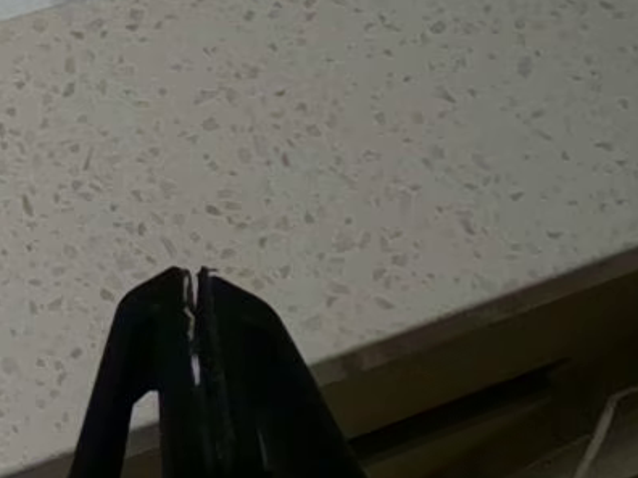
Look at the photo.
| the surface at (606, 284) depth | 328 mm. |
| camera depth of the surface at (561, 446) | 785 mm. |
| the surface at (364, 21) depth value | 328 mm. |
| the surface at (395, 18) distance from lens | 331 mm. |
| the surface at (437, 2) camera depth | 337 mm. |
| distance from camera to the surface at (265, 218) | 292 mm. |
